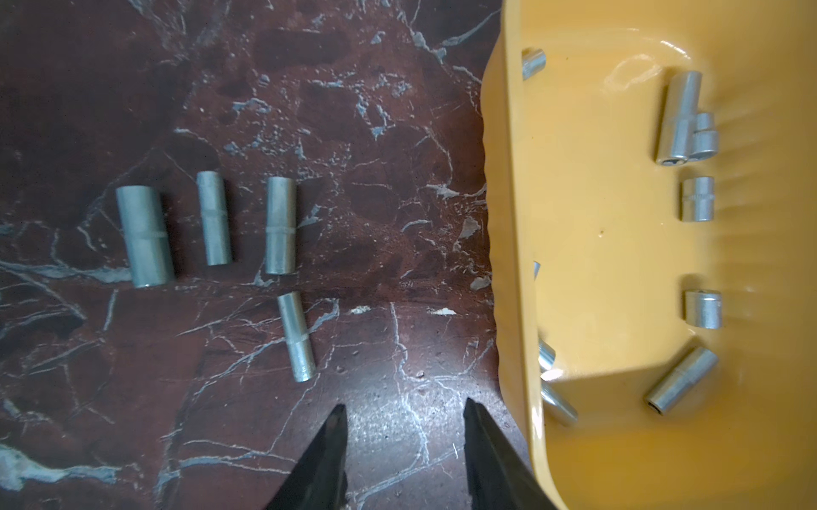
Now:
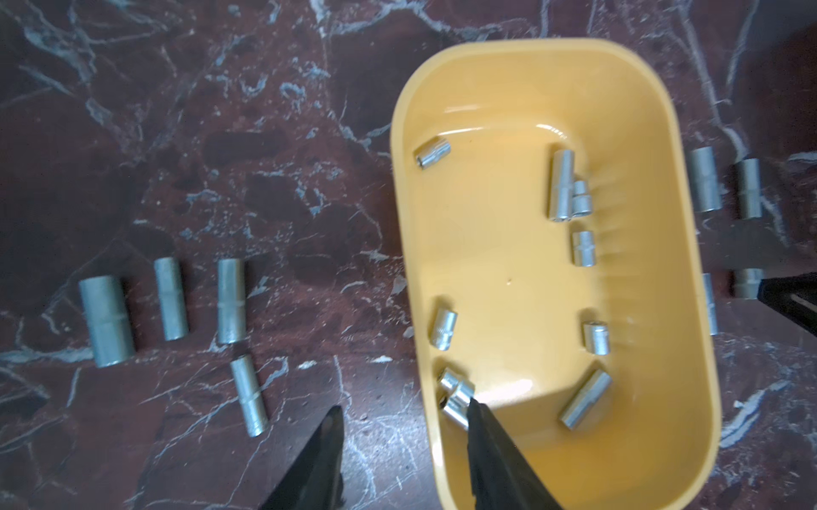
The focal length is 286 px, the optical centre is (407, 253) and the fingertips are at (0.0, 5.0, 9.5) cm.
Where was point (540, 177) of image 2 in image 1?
[649, 108]
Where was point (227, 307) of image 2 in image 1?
[276, 233]
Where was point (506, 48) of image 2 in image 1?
out of view
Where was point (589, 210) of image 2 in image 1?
[714, 149]
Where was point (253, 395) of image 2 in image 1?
[301, 336]
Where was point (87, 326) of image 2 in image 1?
[124, 242]
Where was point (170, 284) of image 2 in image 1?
[214, 201]
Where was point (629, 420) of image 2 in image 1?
[734, 409]
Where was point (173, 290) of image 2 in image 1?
[217, 209]
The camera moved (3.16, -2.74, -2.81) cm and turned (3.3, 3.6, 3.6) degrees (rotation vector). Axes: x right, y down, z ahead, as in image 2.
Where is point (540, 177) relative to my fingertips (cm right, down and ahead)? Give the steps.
In image 1: (649, 108)
Lens distortion: small
Without the rotation = (649, 108) rotated by (-3.3, -3.6, -3.6) degrees = (606, 121)
Disparity in x = 606 - 540 = 66 px
Pixels from centre = 606 - 407 = 199 px
Depth = (focal length * move right - pixels from centre * move ahead) / disparity = (286 * 3.16 - 199 * (-2.81)) / 66 = (903.76 - (-559.19)) / 66 = 1462.95 / 66 = 22.2 cm
Right of the camera ≈ 10.2 cm
Down from the camera ≈ -5.5 cm
From the fingertips = (right, down, depth) - fingertips = (10.2, -5.5, 22.2) - (0.0, 5.0, 9.5) = (10.2, -10.5, 12.7) cm
Would closing now pinch that exact spot? no
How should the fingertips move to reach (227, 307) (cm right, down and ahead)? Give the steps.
In image 1: (276, 233)
Lens distortion: small, but non-square pixels can throw off triangulation
Depth by eye ≈ 17.4 cm
Right of the camera ≈ -11.0 cm
Down from the camera ≈ 3.1 cm
From the fingertips = (right, down, depth) - fingertips = (-11.0, 3.1, 17.4) - (0.0, 5.0, 9.5) = (-11.0, -1.9, 7.9) cm
Would closing now pinch that exact spot? no
